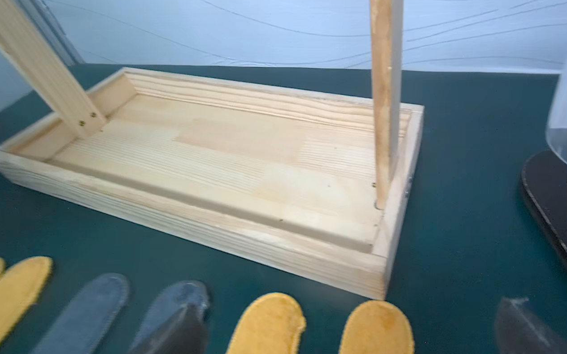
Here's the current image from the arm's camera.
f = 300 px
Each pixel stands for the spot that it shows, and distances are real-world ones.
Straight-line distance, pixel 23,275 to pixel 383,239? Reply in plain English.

Looks like 39.9 cm.

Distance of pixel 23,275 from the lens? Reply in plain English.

Approximately 41.1 cm.

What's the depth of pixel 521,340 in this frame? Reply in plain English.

7.5 cm, roughly.

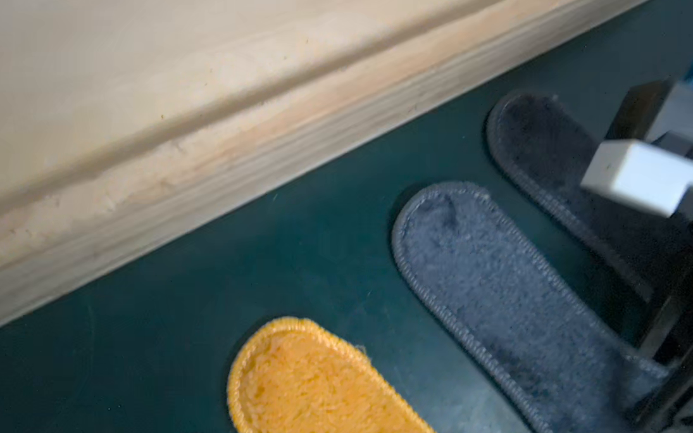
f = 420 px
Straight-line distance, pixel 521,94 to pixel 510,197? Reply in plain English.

Looks like 6.3 cm.

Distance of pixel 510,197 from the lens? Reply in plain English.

Approximately 25.2 cm.

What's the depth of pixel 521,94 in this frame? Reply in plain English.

27.2 cm, roughly.

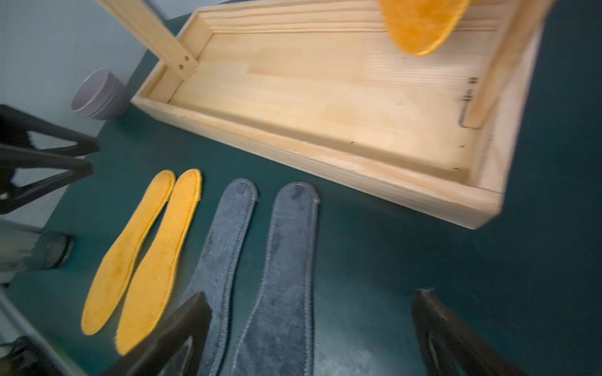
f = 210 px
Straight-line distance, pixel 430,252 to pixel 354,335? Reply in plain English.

Looks like 10.0 cm.

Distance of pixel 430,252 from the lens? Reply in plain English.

Approximately 19.6 cm.

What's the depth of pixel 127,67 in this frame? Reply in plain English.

59.8 cm, roughly.

